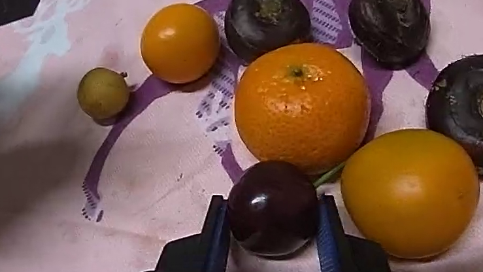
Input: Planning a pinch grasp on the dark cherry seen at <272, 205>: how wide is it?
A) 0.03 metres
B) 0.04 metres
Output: A)
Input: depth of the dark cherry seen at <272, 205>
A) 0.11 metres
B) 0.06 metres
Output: A)
